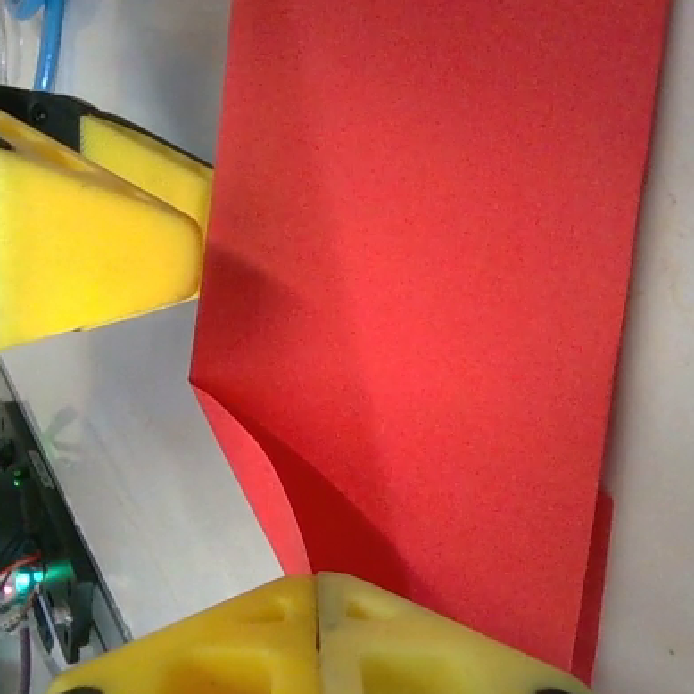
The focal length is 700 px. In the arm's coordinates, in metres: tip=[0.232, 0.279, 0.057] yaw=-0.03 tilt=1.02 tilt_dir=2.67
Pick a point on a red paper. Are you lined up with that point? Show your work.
Red paper: at (432, 147)
Spot straight below the gripper: (534, 546)
Error right in the image ~ -0.025 m
Error up in the image ~ 0.070 m
Image right, in the arm's axes = (cos(yaw), sin(yaw)) = (cos(-0.03), sin(-0.03)) = (1.000, -0.030)
Image up, in the arm's axes = (-sin(yaw), cos(yaw)) = (0.030, 1.000)
Move = error right * image right + error up * image up = -0.025 * (1.000, -0.030) + 0.070 * (0.030, 1.000) = (-0.023, 0.071) m
Goal = tip + move = (0.232, 0.279) + (-0.023, 0.071) = (0.209, 0.350) m
Distance to move = sqrt((-0.023)**2 + 0.071**2) = 0.075 m
Lined up (within 0.02 m)? 0.075 >= 0.02, so no
